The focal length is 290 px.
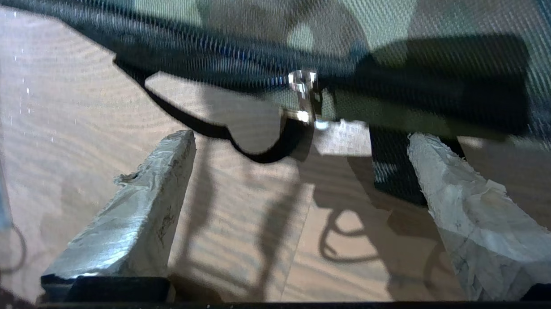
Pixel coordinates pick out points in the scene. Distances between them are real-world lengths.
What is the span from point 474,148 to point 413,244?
104mm

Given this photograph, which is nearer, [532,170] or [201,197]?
[532,170]

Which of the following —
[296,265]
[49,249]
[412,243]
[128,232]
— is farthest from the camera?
[49,249]

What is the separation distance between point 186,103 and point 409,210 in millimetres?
251

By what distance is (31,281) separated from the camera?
46.2cm

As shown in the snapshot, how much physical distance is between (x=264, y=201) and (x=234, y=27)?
9.14 inches

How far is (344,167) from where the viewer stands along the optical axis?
0.278m

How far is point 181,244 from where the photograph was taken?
36.0cm

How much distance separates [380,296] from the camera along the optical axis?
29.3cm

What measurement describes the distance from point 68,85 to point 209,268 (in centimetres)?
28.6

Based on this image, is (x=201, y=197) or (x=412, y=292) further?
(x=201, y=197)

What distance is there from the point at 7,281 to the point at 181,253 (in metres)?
0.356

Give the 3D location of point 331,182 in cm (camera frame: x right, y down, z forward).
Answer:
(5.6, 2.8, 28.6)

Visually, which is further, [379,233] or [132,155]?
[132,155]

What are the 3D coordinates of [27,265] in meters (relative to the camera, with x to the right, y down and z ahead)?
(-0.392, 0.175, 0.455)

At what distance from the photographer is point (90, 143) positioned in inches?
14.49

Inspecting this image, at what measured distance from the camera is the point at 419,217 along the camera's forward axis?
0.267 meters

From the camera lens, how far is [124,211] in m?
0.079

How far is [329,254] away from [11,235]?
48.9 centimetres

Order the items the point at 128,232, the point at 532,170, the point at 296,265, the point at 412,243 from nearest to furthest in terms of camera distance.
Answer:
the point at 128,232, the point at 532,170, the point at 412,243, the point at 296,265

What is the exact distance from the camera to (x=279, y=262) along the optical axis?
32.5 cm

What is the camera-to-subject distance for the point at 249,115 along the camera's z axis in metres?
0.295

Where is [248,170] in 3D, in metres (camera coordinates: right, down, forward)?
(-0.029, 0.017, 0.310)
